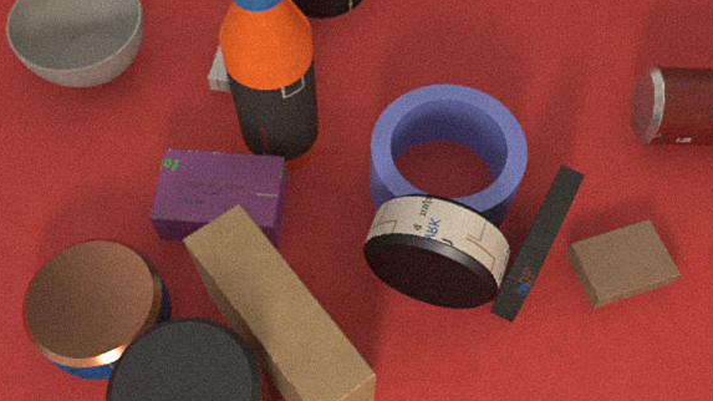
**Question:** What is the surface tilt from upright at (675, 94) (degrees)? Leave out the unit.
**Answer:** 70

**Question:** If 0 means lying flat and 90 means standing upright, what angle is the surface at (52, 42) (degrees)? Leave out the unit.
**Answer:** 47

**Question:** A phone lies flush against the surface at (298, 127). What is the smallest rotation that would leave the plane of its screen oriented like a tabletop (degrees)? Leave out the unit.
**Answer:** 90

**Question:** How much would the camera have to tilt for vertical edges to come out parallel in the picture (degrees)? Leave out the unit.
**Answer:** 61

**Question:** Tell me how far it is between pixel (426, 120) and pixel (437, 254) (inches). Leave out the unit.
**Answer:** 5.4

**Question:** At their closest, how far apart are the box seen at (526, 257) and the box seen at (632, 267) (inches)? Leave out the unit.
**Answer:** 0.5

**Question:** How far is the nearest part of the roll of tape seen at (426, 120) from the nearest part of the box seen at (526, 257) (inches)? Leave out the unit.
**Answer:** 0.7

